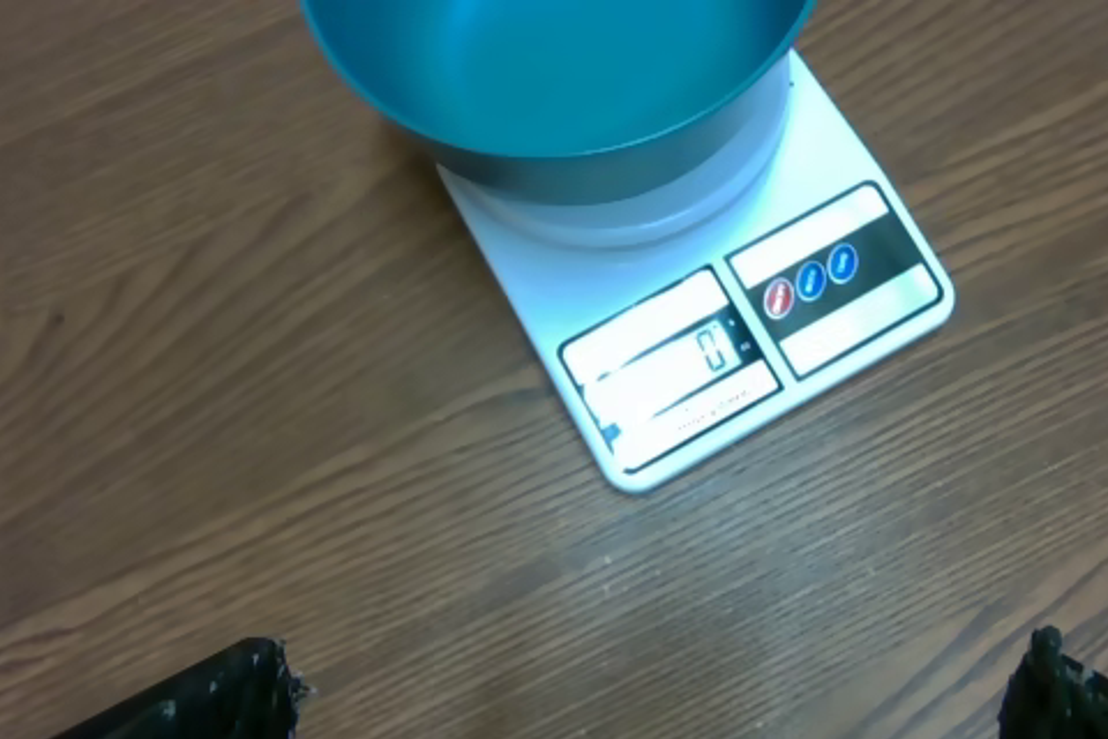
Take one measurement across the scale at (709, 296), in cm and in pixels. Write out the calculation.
Real span ≈ 15.1 cm
Edge pixels: (529, 338), (869, 153)
Apparent span = √((869 - 529)² + (338 - 153)²) = 387 px
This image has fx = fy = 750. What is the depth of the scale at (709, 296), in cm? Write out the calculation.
Depth = focal length · real span / apparent span = 750 · 15.1 / 387 = 29.3 cm
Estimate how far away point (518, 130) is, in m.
0.283
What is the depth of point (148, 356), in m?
0.309
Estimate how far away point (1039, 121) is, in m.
0.320
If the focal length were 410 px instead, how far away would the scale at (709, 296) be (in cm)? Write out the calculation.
Depth = focal length · real span / apparent span = 410 · 15.1 / 387 = 16.0 cm
